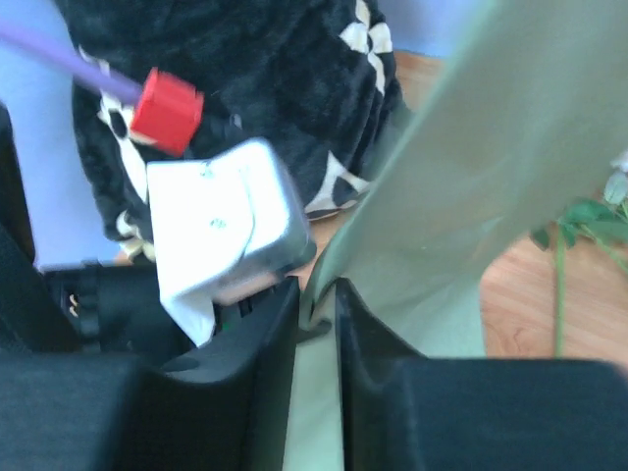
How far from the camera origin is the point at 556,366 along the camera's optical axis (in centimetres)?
3.2

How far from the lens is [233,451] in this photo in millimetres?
60

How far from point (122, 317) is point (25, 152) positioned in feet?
1.414

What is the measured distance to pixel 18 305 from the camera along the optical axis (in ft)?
0.499

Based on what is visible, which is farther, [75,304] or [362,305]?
[75,304]

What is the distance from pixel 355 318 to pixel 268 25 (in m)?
0.346

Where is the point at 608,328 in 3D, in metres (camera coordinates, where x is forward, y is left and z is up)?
(0.378, -0.276, -0.087)

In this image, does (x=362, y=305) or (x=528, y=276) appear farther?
(x=528, y=276)

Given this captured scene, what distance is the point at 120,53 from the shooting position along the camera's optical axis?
0.389 metres

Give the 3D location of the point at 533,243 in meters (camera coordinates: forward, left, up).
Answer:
(0.437, -0.235, -0.009)

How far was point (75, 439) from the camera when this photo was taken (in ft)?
0.101

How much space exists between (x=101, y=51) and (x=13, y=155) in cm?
31.3

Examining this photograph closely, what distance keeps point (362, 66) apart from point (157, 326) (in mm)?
361

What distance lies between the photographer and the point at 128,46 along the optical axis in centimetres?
38.3

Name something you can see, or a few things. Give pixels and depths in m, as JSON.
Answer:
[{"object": "blanket", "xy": [246, 78], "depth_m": 0.386}]

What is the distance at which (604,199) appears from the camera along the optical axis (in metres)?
0.387

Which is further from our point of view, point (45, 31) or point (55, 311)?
point (45, 31)

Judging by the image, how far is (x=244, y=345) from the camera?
0.087 metres
